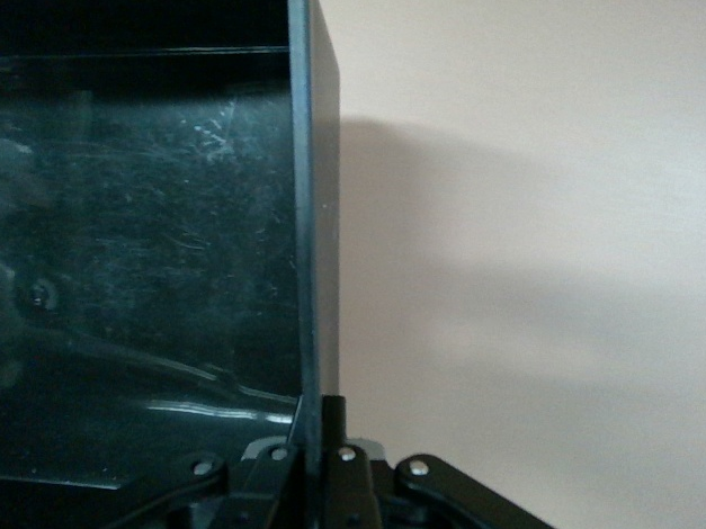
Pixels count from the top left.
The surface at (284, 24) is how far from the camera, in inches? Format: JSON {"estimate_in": 6.3}
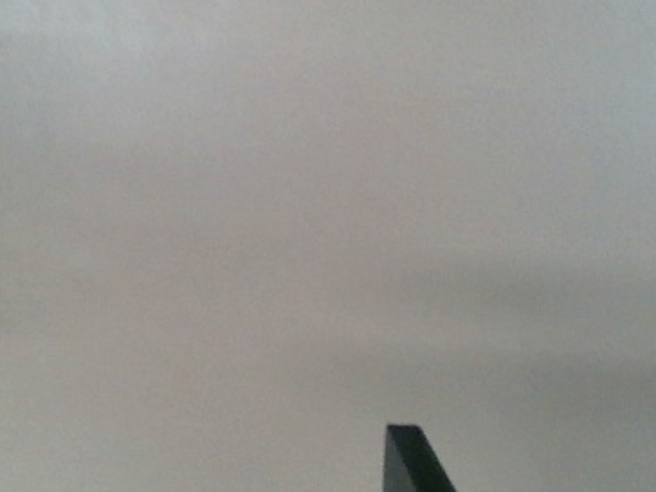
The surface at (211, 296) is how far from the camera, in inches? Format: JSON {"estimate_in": 22.5}
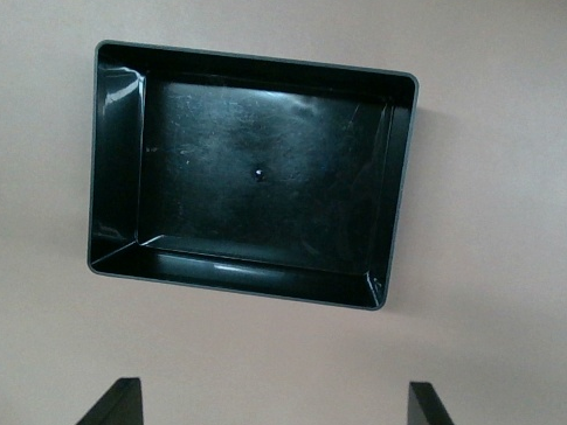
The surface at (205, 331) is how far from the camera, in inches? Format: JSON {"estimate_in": 23.4}
